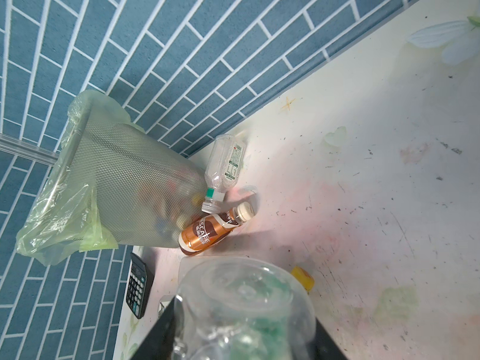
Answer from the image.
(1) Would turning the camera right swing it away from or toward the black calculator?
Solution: away from
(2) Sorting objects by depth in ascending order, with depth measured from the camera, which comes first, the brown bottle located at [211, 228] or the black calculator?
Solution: the brown bottle
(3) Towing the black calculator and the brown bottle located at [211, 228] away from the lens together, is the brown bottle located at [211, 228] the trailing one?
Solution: yes
